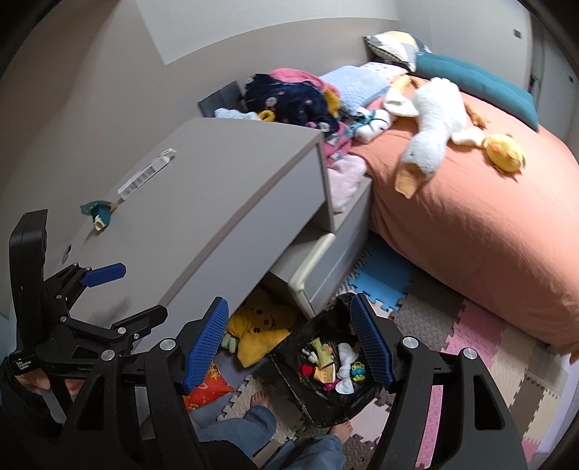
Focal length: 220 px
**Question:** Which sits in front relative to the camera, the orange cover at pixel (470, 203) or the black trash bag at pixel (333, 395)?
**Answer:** The orange cover, it seems.

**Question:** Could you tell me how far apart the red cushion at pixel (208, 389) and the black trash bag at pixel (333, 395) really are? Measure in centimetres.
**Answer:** Best guess: 50.7 cm.

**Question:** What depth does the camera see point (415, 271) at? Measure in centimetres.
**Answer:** 89.8 cm or so.

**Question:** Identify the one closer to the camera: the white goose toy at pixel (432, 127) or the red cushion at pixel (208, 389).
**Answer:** The white goose toy is closer to the camera.

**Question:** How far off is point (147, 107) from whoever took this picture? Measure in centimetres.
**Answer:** 46.5 cm from the camera.

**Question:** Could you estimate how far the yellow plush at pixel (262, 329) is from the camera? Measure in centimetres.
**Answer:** I'd say 84.1 cm.

